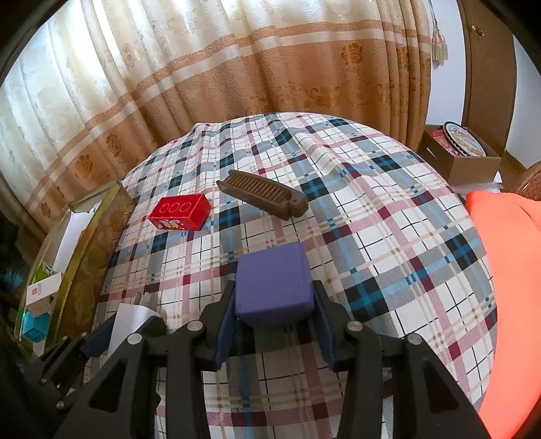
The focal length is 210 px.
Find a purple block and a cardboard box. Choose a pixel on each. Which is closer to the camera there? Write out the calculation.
Purple block: at (273, 288), depth ≈ 9.8 cm
Cardboard box: at (429, 148), depth ≈ 61.7 cm
Depths: 9.8 < 61.7
Closer to the camera: purple block
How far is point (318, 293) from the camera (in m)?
0.099
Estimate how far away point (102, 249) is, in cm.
19.1
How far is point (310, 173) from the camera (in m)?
0.196
